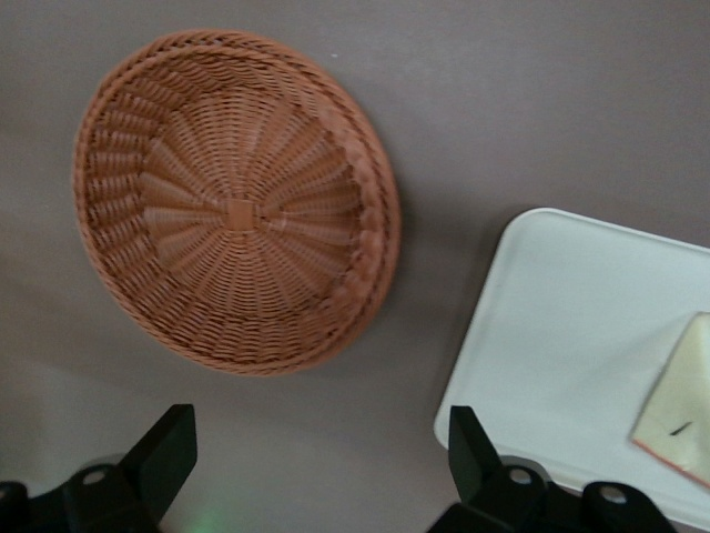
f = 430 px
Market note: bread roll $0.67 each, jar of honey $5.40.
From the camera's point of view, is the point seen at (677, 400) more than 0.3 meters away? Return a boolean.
True
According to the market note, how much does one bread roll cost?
One bread roll costs $0.67.
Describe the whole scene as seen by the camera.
A round reddish-brown wicker basket sits on a plain grey surface, with part of a white rounded-corner tray to its right. A pale yellowish piece with a reddish lower edge and a small dark mark lies on the tray. Two black gripper fingers reach in from the bottom of the view.
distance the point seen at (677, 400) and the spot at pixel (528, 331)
0.151 meters.
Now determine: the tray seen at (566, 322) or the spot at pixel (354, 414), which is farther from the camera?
The spot at pixel (354, 414).
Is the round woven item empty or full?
Empty
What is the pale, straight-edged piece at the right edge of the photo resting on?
A white tray
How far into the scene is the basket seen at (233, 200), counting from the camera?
0.400 meters.
